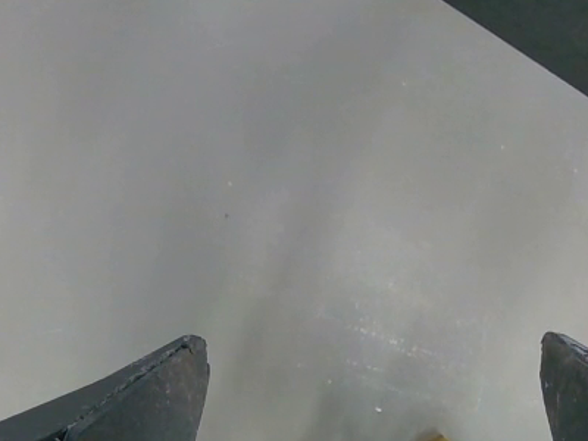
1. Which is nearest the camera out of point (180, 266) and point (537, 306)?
Closer: point (180, 266)
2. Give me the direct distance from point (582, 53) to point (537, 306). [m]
Straight line: 0.180m.
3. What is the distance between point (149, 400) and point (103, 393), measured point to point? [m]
It comes to 0.012m.
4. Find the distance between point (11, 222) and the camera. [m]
0.330m, roughly.
